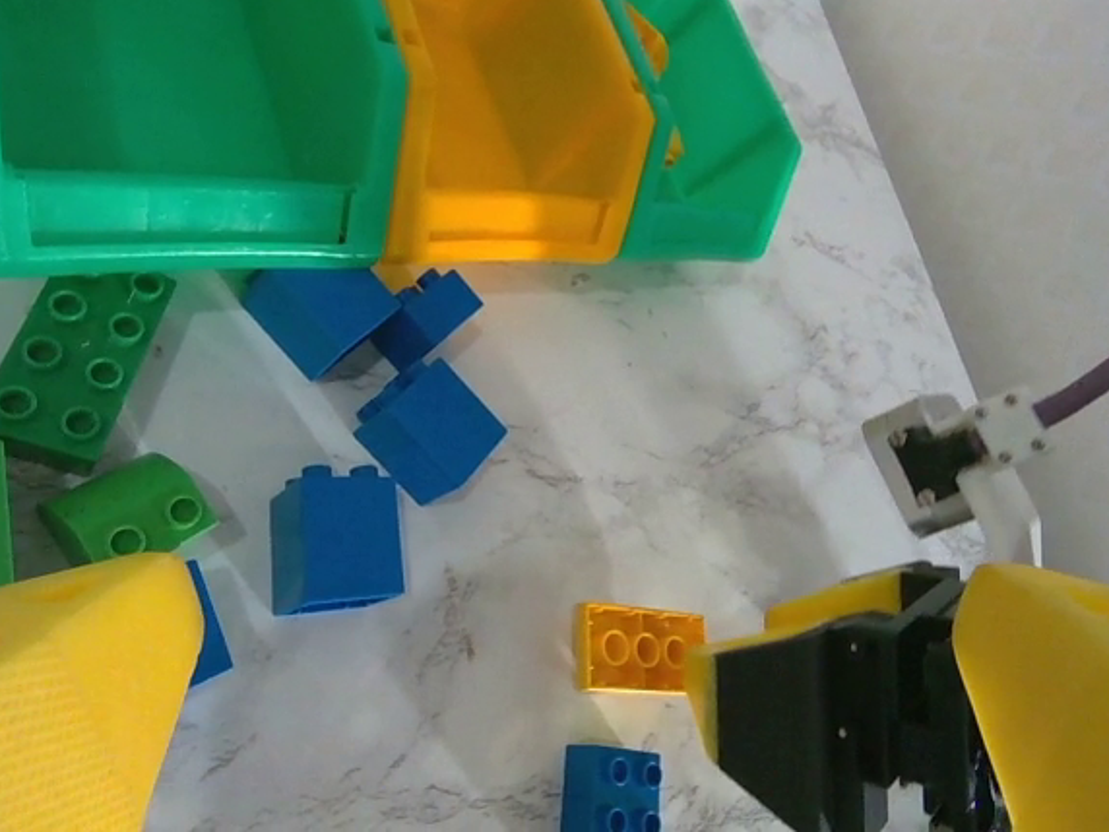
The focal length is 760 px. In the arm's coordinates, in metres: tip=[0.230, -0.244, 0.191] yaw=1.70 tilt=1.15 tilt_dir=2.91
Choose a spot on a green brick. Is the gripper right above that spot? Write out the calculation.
Green brick: at (53, 400)
Spot straight below the gripper: (228, 685)
Offset right in the picture ≈ -0.059 m
Offset up in the picture ≈ 0.070 m
Picture right, in the arm's axes = (cos(yaw), sin(yaw)) = (cos(1.70), sin(1.70)) = (-0.129, 0.992)
Picture up, in the arm's axes = (-sin(yaw), cos(yaw)) = (-0.992, -0.129)
Move = offset right × picture right + offset up × picture up = -0.059 × (-0.129, 0.992) + 0.070 × (-0.992, -0.129) = (-0.062, -0.068) m
New position = tip + move = (0.230, -0.244) + (-0.062, -0.068) = (0.168, -0.312) m
Length of the move = √((-0.062)² + (-0.068)²) = 0.092 m
Lined up (within 0.02 m)? 0.092 ≥ 0.02, so no
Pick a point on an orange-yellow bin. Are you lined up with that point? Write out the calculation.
Orange-yellow bin: at (530, 119)
Spot straight below the gripper: (228, 685)
Offset right in the picture ≈ 0.085 m
Offset up in the picture ≈ 0.265 m
Picture right, in the arm's axes = (cos(yaw), sin(yaw)) = (cos(1.70), sin(1.70)) = (-0.129, 0.992)
Picture up, in the arm's axes = (-sin(yaw), cos(yaw)) = (-0.992, -0.129)
Move = offset right × picture right + offset up × picture up = 0.085 × (-0.129, 0.992) + 0.265 × (-0.992, -0.129) = (-0.274, 0.050) m
New position = tip + move = (0.230, -0.244) + (-0.274, 0.050) = (-0.044, -0.194) m
Length of the move = √((-0.274)² + 0.050²) = 0.279 m
Lined up (within 0.02 m)? 0.279 ≥ 0.02, so no
